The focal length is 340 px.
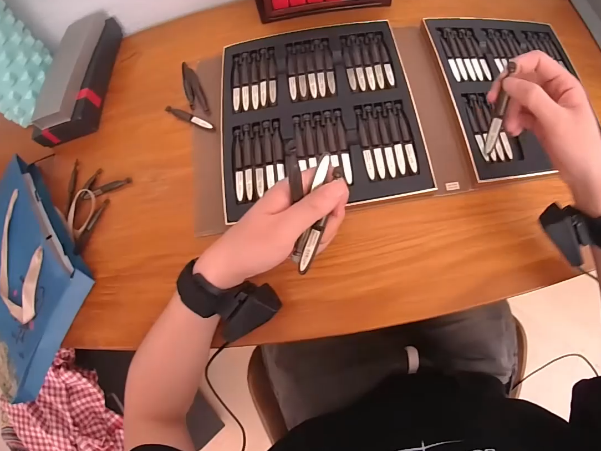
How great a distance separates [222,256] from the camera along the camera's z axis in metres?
0.274

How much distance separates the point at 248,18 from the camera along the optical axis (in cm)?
44.7

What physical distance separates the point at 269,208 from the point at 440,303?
0.198 metres

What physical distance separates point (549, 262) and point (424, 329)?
0.224m

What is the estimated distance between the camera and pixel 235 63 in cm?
40.1

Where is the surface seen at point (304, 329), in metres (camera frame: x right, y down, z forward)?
(0.002, 0.105, 0.337)

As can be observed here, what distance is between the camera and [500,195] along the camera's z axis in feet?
1.091

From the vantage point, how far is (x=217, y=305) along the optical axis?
29.9cm

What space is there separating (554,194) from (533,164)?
5.1cm

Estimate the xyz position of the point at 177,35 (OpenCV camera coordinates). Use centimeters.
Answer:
(-20.9, -29.4, 46.1)

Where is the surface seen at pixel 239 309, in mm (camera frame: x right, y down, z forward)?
(-57, 76, 304)

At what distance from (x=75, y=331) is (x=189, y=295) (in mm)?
262

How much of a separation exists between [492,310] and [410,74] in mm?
388

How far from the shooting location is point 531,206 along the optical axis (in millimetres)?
329

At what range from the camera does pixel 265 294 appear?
0.306 meters

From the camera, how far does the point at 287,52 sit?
0.395m

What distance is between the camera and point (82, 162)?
1.402 feet
